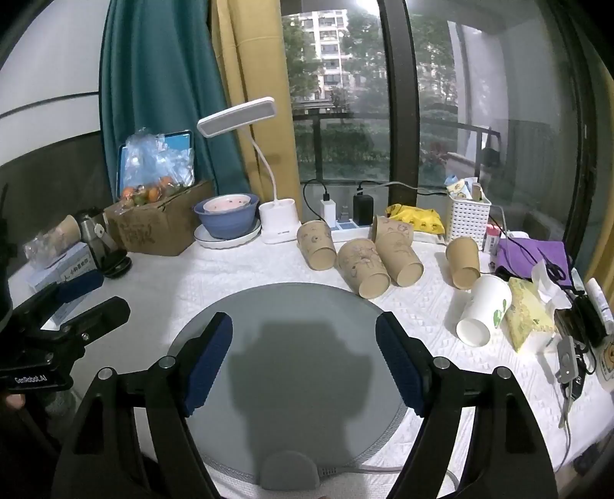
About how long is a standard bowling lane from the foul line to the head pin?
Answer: It is about 18.3 metres, or 60 feet.
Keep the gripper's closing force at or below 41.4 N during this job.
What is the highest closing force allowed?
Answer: 41.4 N
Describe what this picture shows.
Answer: Two black gripper fingers reach over a cluttered white table by a window, with paper cups, a lamp, a bowl and a round mat on it.
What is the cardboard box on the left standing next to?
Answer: A blue bowl on a plate.
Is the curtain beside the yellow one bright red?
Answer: No, it's teal.
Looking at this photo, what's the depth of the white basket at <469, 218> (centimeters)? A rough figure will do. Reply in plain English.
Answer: Along the camera's viewing axis, the white basket at <469, 218> is 42 cm out.
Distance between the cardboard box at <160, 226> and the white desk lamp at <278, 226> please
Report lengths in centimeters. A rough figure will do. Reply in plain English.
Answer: Between the cardboard box at <160, 226> and the white desk lamp at <278, 226>, the distance is 28 cm.
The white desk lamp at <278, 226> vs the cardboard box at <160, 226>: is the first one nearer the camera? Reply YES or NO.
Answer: NO.
